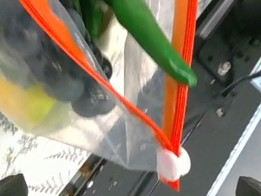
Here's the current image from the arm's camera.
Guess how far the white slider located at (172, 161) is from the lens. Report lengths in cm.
17.6
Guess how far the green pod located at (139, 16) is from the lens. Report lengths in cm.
17.3
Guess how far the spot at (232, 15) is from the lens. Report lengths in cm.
47.2
